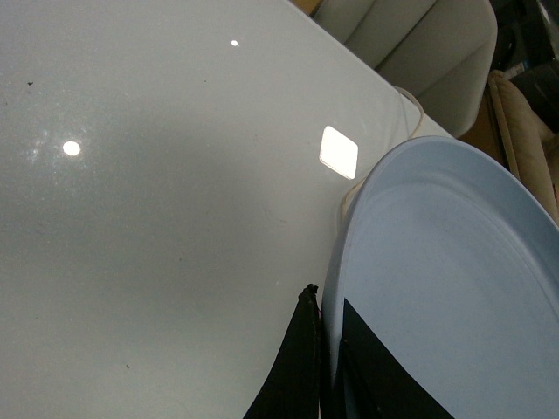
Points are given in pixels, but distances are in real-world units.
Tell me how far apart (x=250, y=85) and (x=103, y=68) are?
0.591ft

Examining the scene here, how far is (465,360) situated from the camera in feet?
0.475

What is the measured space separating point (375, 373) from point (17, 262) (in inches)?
10.99

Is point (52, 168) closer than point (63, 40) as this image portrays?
Yes

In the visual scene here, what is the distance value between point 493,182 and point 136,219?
274mm

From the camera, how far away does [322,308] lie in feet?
0.282

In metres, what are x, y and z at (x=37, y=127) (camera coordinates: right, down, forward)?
(-0.204, -0.073, 0.291)

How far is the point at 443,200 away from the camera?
16.9 cm

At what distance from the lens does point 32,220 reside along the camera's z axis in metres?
0.266

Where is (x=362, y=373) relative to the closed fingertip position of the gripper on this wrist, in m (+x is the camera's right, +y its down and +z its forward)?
(0.007, 0.010, -0.033)

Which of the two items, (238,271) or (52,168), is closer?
(52,168)

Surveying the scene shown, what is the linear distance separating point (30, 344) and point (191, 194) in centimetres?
17.9

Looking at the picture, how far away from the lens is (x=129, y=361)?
0.893 ft

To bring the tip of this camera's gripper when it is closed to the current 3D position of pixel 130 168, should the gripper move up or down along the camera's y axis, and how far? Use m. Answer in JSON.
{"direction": "up", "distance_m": 0.064}

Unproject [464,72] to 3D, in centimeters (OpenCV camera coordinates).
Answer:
(41.7, -32.2, 78.3)

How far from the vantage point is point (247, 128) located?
1.406ft

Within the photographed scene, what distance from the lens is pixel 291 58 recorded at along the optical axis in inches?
20.95

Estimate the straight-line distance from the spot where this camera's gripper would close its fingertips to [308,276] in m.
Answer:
0.308

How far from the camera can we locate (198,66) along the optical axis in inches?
16.51

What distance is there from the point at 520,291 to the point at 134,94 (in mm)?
364

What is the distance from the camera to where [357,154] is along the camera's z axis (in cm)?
54.3

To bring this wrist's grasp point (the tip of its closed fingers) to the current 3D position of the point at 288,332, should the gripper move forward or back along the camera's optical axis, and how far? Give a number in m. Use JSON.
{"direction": "back", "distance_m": 0.025}

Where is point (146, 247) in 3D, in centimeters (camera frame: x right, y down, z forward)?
(-11.8, 3.0, 30.9)

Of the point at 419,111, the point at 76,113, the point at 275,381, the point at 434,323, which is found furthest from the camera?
the point at 419,111

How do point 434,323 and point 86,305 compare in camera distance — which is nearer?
point 434,323

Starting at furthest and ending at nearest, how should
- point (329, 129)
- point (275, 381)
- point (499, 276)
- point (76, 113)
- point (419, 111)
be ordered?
1. point (419, 111)
2. point (329, 129)
3. point (76, 113)
4. point (499, 276)
5. point (275, 381)

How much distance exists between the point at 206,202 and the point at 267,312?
130 millimetres
